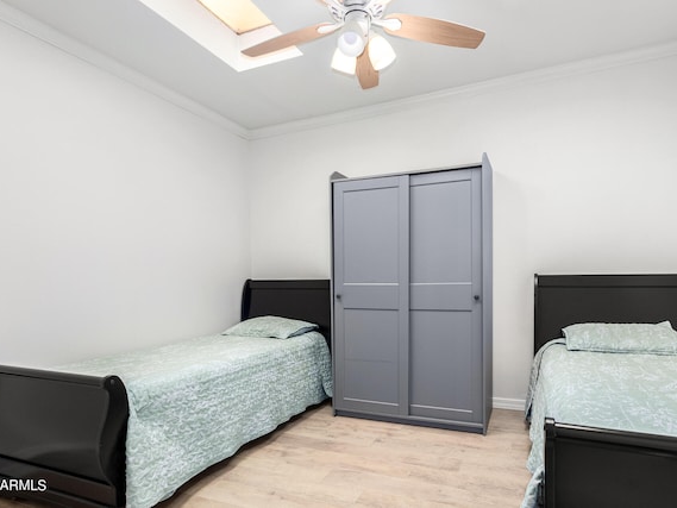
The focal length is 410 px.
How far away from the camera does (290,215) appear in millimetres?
4061

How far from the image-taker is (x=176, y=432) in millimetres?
2079

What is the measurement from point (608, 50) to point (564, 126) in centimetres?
54

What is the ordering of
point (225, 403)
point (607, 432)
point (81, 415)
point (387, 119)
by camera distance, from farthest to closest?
point (387, 119)
point (225, 403)
point (81, 415)
point (607, 432)

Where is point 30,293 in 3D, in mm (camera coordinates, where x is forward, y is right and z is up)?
(2318, -1723, -220)

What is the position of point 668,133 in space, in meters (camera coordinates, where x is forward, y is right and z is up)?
(2.79, 2.27, 0.83)

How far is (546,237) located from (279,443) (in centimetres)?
244

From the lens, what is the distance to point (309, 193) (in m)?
3.99

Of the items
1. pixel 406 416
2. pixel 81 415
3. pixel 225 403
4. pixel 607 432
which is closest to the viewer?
pixel 607 432

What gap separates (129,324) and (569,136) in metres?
3.48

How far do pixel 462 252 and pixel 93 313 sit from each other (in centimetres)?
249

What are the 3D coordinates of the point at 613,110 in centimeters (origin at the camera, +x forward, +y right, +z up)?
(293, 198, 104)

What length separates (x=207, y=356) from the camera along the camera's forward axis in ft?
8.62

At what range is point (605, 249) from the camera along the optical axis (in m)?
2.94

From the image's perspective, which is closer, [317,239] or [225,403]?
[225,403]

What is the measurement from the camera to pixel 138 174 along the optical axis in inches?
119

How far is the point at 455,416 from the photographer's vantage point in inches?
112

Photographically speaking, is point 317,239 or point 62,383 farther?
point 317,239

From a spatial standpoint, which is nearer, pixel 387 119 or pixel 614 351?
pixel 614 351

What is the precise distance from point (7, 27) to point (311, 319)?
111 inches

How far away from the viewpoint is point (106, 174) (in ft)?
9.13

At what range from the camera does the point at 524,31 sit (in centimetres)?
257

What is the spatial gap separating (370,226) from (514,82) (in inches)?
62.8
